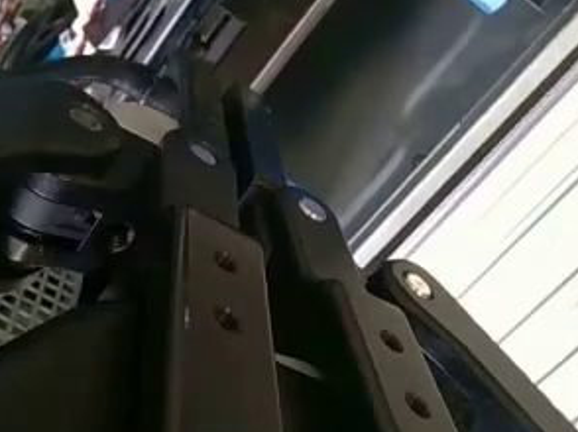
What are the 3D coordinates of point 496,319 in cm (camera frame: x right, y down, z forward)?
(10.6, 5.2, 42.9)

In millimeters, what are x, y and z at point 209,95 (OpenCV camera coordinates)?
(-15, -23, 144)

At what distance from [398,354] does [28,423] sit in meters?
0.045

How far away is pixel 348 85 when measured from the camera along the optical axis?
0.248 metres

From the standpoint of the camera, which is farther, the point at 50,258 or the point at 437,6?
the point at 437,6

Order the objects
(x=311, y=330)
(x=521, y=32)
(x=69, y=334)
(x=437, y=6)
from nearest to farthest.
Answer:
(x=69, y=334), (x=311, y=330), (x=521, y=32), (x=437, y=6)

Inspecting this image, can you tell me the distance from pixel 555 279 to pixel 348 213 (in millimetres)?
238

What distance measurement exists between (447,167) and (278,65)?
4.7cm

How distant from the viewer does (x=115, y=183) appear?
108 millimetres

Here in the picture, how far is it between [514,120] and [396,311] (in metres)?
0.092

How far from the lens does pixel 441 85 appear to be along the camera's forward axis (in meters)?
0.210

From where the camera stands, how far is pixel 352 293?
4.16 inches

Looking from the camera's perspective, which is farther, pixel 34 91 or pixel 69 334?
pixel 34 91

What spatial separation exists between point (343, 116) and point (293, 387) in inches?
6.34

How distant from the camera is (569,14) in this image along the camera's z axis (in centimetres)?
17.3

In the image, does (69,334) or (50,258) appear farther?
(50,258)

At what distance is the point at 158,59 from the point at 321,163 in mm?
72

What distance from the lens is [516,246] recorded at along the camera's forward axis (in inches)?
15.95

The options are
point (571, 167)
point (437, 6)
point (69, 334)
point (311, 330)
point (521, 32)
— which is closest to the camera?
point (69, 334)

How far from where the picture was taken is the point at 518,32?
0.188m

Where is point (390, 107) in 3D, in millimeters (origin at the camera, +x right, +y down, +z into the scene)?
(28, -31, 226)

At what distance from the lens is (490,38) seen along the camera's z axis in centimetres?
19.7

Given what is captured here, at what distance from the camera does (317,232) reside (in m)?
0.122
